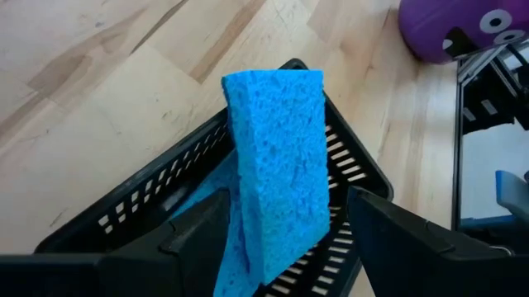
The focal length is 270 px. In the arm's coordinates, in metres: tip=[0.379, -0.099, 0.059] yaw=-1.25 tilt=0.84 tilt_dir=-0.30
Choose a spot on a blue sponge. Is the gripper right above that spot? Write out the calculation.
Blue sponge: pixel (277, 165)
Spot straight below the gripper: (274, 200)
Error right in the image ≈ -0.001 m
Error up in the image ≈ 0.016 m
Image right, in the arm's axes = (cos(yaw), sin(yaw)) = (cos(-1.25), sin(-1.25)) = (0.315, -0.949)
Image up, in the arm's axes = (-sin(yaw), cos(yaw)) = (0.949, 0.315)
Move = error right × image right + error up × image up = -0.001 × (0.315, -0.949) + 0.016 × (0.949, 0.315) = (0.015, 0.006) m
New position = tip + move = (0.379, -0.099) + (0.015, 0.006) = (0.394, -0.093) m
Distance to move = √(0.015² + 0.006²) = 0.016 m
Lined up (within 0.02 m)? 0.016 < 0.02, so yes
